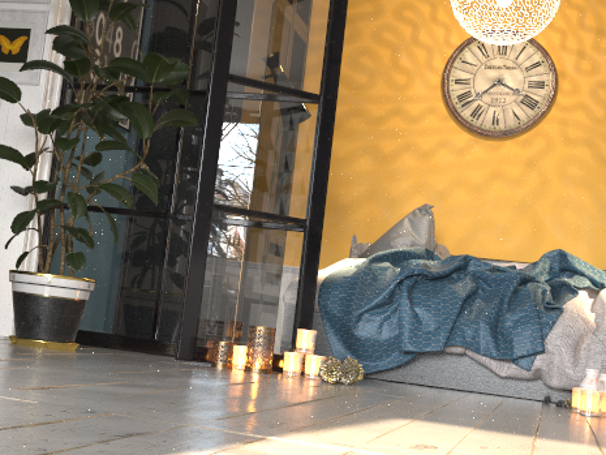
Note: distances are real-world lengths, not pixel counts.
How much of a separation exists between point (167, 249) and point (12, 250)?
0.72 m

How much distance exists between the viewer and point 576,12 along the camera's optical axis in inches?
301

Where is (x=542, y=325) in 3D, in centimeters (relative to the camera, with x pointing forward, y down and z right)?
(525, 43, 106)

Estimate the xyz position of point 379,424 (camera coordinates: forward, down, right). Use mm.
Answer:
(2860, 481, 185)

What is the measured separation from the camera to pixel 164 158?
17.4 ft

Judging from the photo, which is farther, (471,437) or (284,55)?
(284,55)

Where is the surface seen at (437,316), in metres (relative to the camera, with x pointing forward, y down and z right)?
(5.37, 0.40, 0.61)

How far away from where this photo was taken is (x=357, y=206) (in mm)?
7806

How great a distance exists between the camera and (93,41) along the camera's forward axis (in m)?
5.45

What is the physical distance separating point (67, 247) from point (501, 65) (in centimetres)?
378

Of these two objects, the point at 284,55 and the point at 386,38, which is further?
the point at 386,38

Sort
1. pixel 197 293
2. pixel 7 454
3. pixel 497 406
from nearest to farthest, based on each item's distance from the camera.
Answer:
pixel 7 454, pixel 497 406, pixel 197 293

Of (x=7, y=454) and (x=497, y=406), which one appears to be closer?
(x=7, y=454)

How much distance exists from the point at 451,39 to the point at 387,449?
5.85m

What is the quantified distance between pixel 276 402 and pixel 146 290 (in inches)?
88.1

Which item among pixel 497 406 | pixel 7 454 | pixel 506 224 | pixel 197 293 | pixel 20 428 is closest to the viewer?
pixel 7 454

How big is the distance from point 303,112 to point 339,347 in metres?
1.17

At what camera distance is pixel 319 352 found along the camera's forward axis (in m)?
5.57

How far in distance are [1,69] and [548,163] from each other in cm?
375

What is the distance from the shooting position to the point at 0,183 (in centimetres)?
530

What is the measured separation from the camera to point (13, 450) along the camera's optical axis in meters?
1.57

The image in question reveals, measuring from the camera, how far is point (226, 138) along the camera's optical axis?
4854 millimetres

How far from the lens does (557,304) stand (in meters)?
5.47
